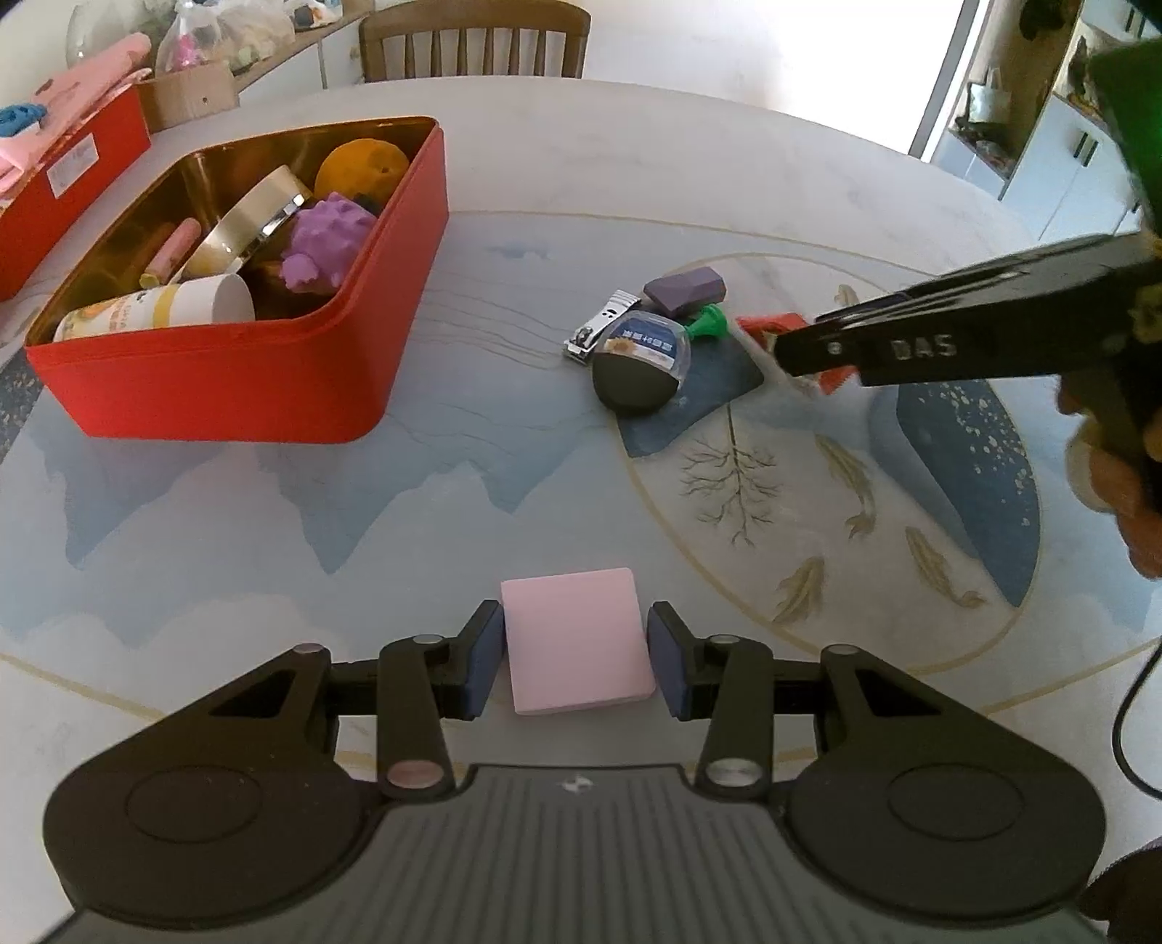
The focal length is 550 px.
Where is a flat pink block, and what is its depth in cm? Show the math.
Position in the image: (574, 640)
Endpoints: (568, 573), (586, 709)
Span in pixels = √((586 - 568)² + (709 - 573)²) = 137 px
Real span ≈ 4.0 cm
Distance = focal length · real span / span in pixels = 550 · 4.0 / 137 = 16.1 cm
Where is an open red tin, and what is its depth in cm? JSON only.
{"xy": [240, 393], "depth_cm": 17.6}
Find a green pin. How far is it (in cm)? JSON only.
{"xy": [705, 322], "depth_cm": 24.0}
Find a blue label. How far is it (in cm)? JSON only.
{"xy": [655, 337], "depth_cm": 22.4}
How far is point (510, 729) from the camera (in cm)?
15.4
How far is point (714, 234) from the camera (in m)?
0.30
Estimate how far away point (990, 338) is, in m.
0.10
